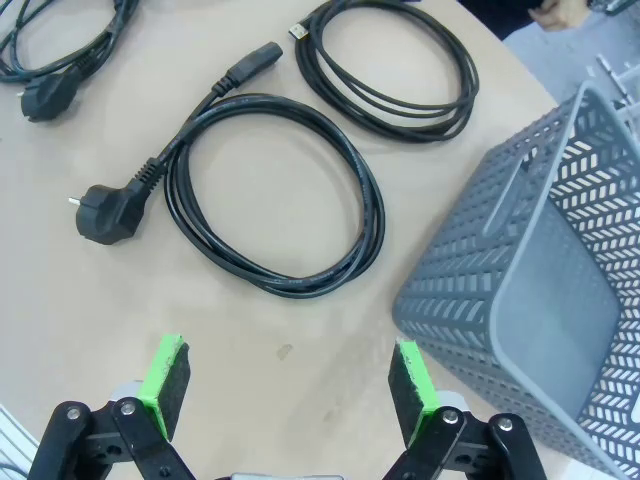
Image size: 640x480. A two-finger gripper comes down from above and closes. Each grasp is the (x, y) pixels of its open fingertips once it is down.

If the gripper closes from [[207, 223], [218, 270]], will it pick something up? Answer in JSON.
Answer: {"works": false, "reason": "too_narrow"}

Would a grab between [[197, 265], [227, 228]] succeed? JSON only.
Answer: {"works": true}

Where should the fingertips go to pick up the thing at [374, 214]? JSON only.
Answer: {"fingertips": [[132, 167], [216, 192]]}

